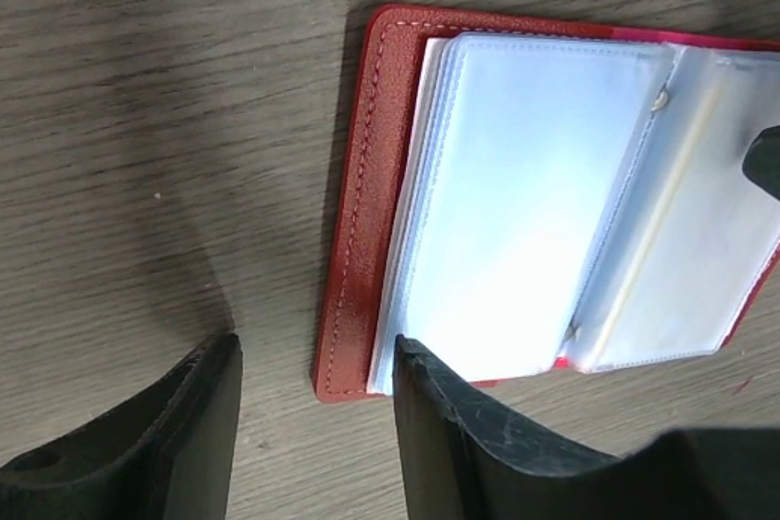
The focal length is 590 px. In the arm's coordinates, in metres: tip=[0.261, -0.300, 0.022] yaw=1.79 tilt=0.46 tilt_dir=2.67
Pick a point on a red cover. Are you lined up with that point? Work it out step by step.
Red cover: pixel (397, 32)
Going straight down, the gripper lands at: (307, 324)
Gap right in the picture ≈ 0.018 m
Gap up in the picture ≈ 0.072 m
Picture right, in the arm's axes = (cos(yaw), sin(yaw)) = (cos(1.79), sin(1.79)) = (-0.217, 0.976)
Picture up, in the arm's axes = (-sin(yaw), cos(yaw)) = (-0.976, -0.217)
Move = gap right · picture right + gap up · picture up = 0.018 · (-0.217, 0.976) + 0.072 · (-0.976, -0.217) = (-0.074, 0.002) m
New position = tip + move = (0.261, -0.300) + (-0.074, 0.002) = (0.187, -0.298) m
Distance to move = √((-0.074)² + 0.002²) = 0.074 m
Lined up (within 0.02 m)? 0.074 ≥ 0.02, so no
